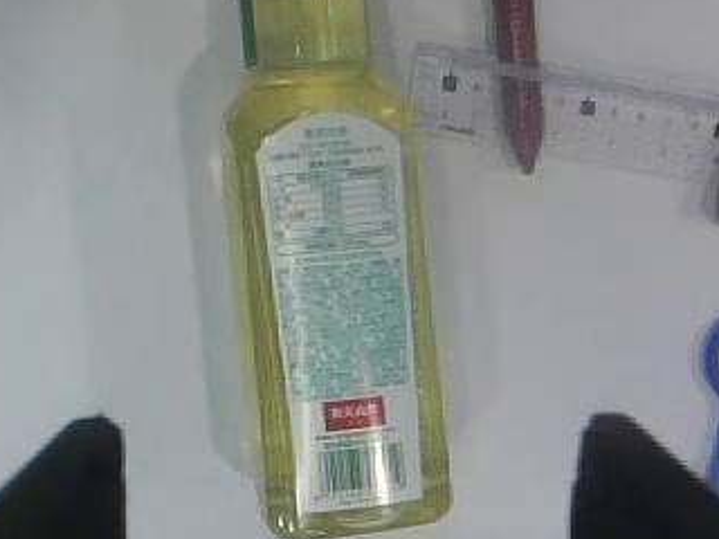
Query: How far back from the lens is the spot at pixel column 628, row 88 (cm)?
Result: About 39.7 cm.
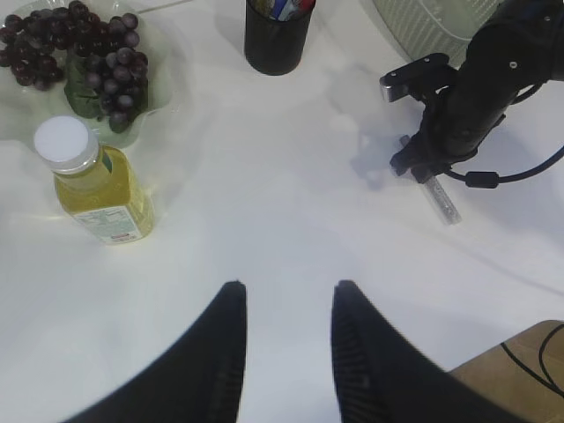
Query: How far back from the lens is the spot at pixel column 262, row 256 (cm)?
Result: About 50.4 cm.
